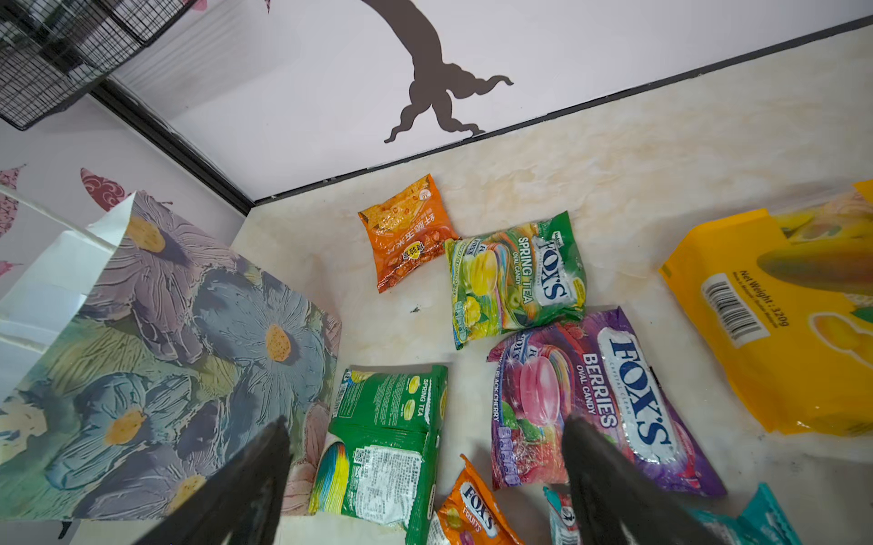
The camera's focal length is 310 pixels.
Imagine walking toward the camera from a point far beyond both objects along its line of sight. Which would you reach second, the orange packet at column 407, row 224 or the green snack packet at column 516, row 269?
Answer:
The green snack packet.
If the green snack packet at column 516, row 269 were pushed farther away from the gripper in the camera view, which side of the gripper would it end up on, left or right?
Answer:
Right.
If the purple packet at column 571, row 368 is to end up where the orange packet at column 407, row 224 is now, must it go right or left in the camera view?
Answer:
Left.
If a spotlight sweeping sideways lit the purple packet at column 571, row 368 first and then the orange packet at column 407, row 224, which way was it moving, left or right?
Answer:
Left.
